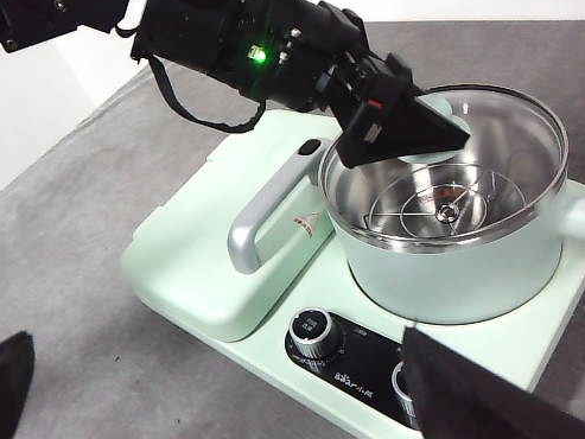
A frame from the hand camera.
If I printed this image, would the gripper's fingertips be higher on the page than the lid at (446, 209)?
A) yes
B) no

B

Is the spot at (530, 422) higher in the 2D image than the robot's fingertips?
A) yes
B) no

B

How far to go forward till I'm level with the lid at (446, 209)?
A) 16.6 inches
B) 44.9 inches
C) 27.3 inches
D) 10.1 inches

D

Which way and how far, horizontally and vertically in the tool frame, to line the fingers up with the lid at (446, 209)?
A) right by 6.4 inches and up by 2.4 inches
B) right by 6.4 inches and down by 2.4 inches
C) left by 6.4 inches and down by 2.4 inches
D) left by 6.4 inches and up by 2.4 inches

B

